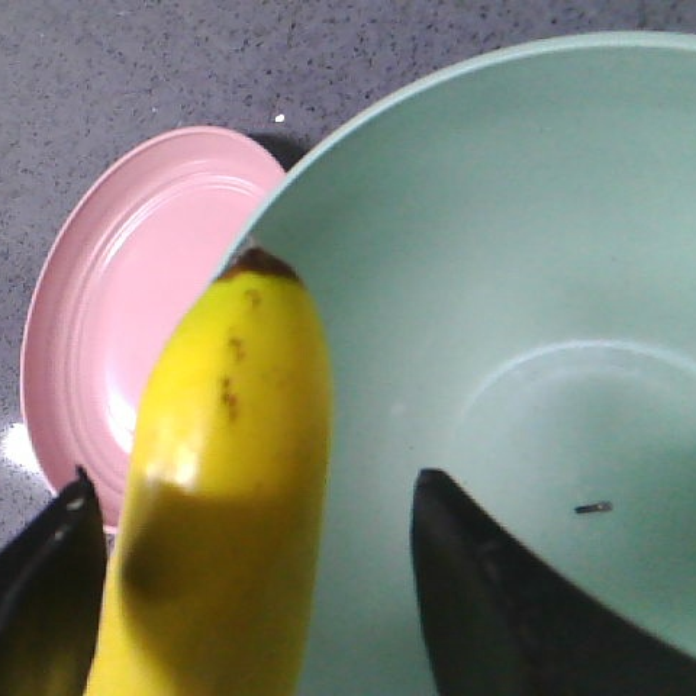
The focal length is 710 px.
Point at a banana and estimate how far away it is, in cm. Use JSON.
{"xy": [206, 602], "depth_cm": 10.9}
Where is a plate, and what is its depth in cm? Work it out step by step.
Position in the image: (148, 235)
Opposite edges: (43, 470), (208, 126)
Size in the image = sqrt((208 - 43)^2 + (470 - 126)^2) = 382 px
Physical size ≈ 19.7 cm
Depth = focal length * physical size / size in the image = 710 * 19.7 / 382 = 36.6 cm
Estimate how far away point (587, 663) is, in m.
0.07
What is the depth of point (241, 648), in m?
0.11
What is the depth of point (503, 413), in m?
0.24
